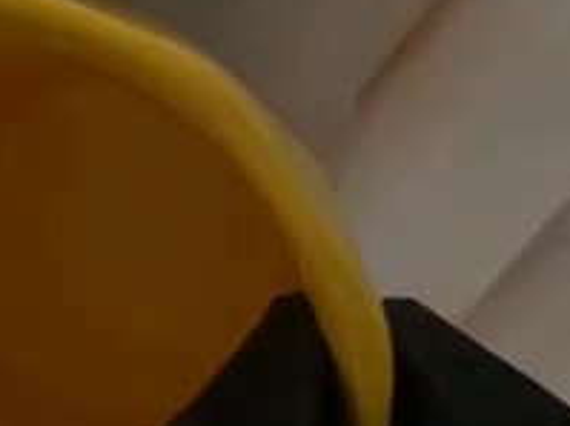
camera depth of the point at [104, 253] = 5.7 in.
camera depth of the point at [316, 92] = 12.7 in.
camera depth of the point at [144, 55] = 3.4 in.
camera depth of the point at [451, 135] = 12.7 in.
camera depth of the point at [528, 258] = 12.9 in.
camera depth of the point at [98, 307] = 5.8 in.
